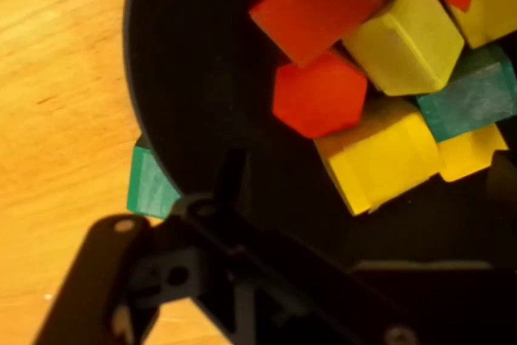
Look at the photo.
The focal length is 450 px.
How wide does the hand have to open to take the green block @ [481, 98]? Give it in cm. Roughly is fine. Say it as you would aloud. three centimetres
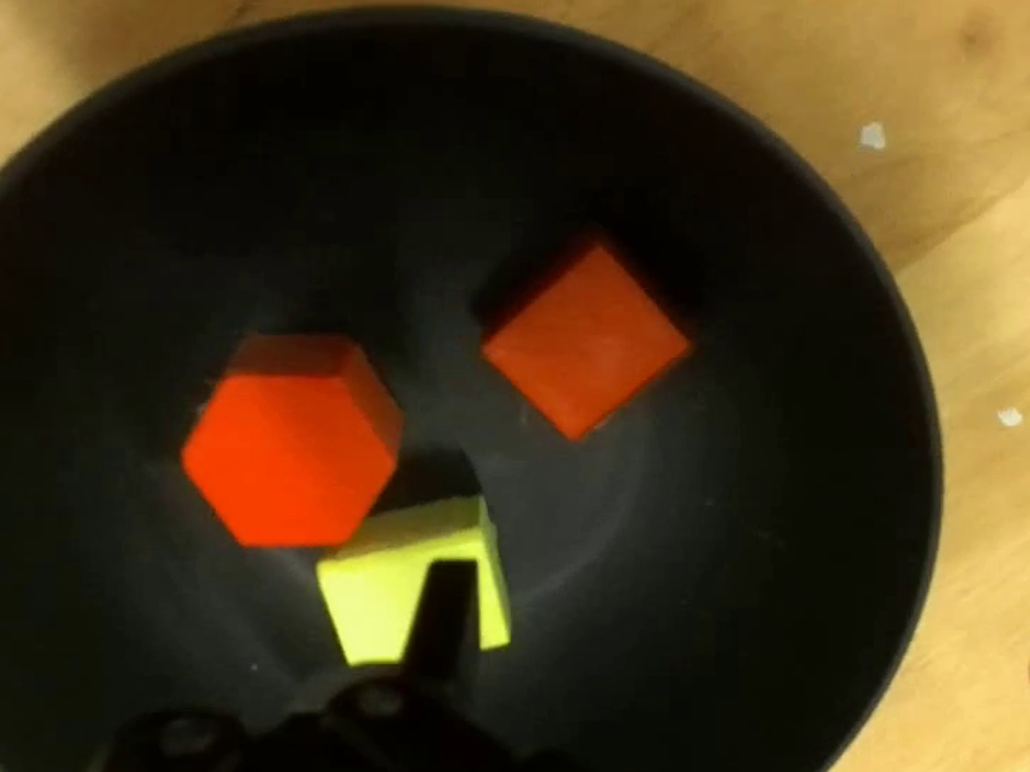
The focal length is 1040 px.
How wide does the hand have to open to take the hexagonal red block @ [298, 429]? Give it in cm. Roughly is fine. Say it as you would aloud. three centimetres
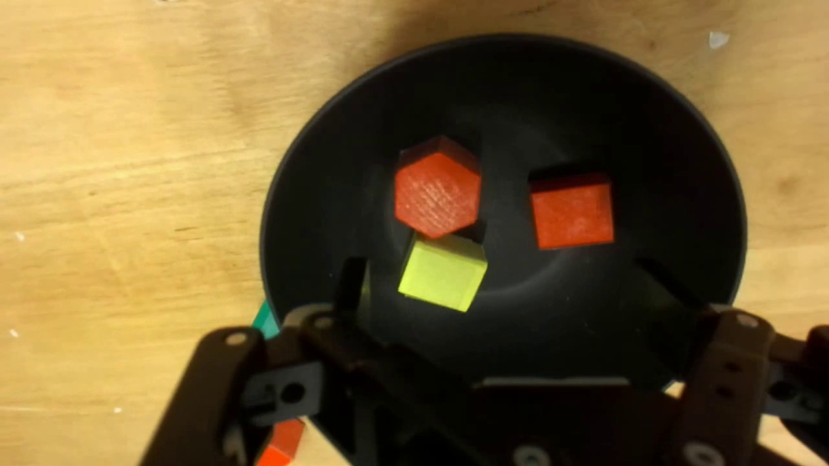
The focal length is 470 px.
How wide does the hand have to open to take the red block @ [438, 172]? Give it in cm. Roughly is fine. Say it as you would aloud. three centimetres
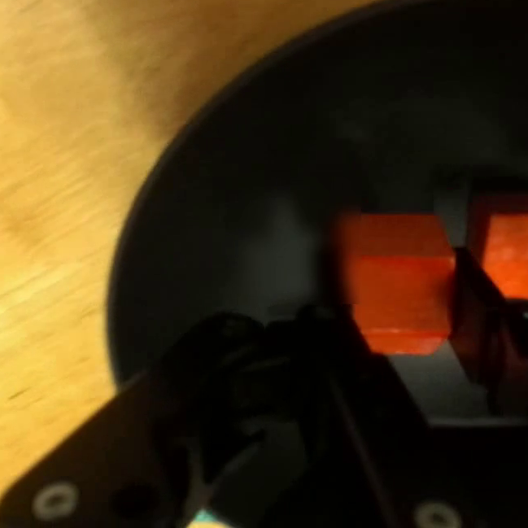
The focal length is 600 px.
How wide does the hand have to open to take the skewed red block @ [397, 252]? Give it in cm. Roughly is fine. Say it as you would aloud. three centimetres
